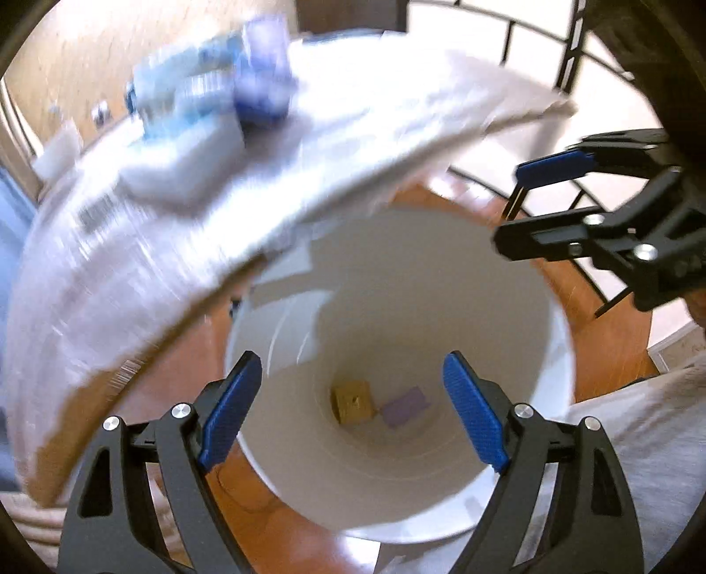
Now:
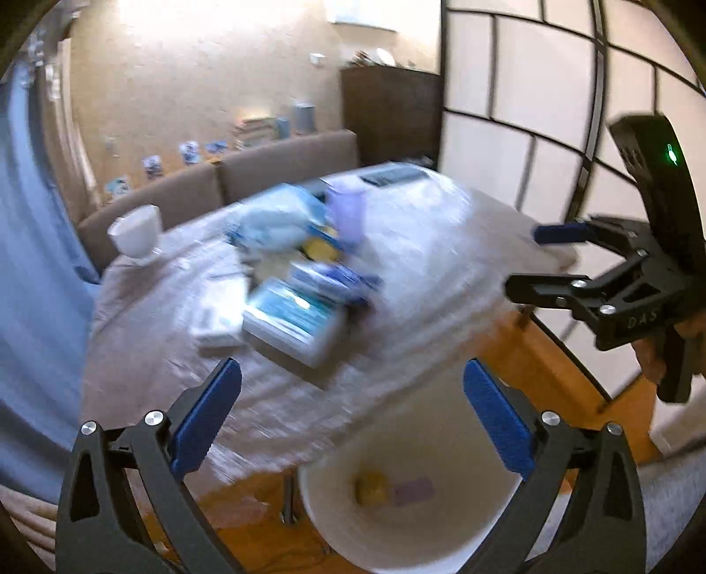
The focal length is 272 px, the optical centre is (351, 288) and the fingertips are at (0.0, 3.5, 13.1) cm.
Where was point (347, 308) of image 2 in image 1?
[236, 111]
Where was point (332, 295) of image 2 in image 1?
[209, 95]
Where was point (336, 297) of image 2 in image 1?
[219, 95]
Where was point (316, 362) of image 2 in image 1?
[190, 189]
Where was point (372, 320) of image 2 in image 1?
[280, 134]
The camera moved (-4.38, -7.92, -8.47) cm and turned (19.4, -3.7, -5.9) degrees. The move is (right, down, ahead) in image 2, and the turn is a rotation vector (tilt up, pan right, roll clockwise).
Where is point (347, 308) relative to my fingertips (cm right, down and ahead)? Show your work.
In image 1: (236, 111)
Lens distortion: too large to triangulate
Depth by eye ~ 26.5 cm
Right of the camera = (x - centre x) * depth / focal length = (347 - 351) * 26.5 / 272 = -0.4 cm
Down from the camera = (y - centre y) * depth / focal length = (308 - 288) * 26.5 / 272 = 1.9 cm
Offset = (right, down, depth) - fingertips = (-0.4, 1.9, 26.5) - (0.0, 3.5, 13.1) = (-0.4, -1.6, 13.4) cm
Between the fingers? no
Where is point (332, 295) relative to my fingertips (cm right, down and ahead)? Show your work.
In image 1: (209, 95)
Lens distortion: too large to triangulate
Depth by eye ~ 23.3 cm
Right of the camera = (x - centre x) * depth / focal length = (332 - 351) * 23.3 / 272 = -1.6 cm
Down from the camera = (y - centre y) * depth / focal length = (295 - 288) * 23.3 / 272 = 0.6 cm
Offset = (right, down, depth) - fingertips = (-1.6, 0.6, 23.3) - (0.0, 3.5, 13.1) = (-1.6, -2.9, 10.2) cm
Between the fingers? no
